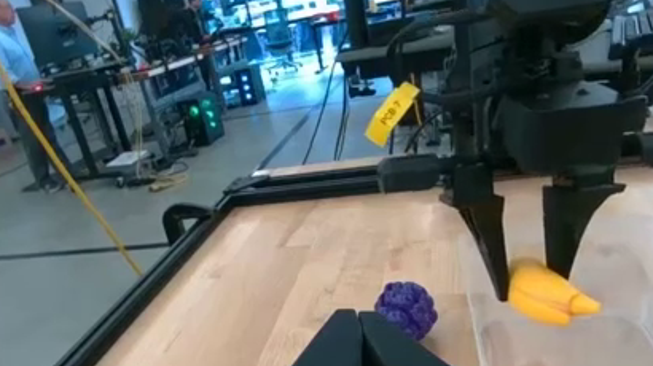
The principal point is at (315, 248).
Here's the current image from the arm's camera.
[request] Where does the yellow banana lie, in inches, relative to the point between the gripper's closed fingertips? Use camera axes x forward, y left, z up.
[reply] (7.6, -4.9, -0.4)
